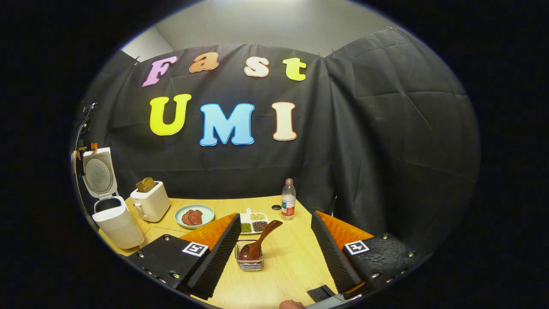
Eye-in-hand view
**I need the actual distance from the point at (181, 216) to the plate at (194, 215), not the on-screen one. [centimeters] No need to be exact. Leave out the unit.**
8

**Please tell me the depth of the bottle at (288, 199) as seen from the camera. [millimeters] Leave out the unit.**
553

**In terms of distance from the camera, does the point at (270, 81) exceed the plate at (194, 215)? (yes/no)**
Yes

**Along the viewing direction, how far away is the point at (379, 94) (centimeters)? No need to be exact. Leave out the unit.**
55

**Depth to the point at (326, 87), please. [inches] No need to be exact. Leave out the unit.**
36

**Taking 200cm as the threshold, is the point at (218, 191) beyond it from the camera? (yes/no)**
No

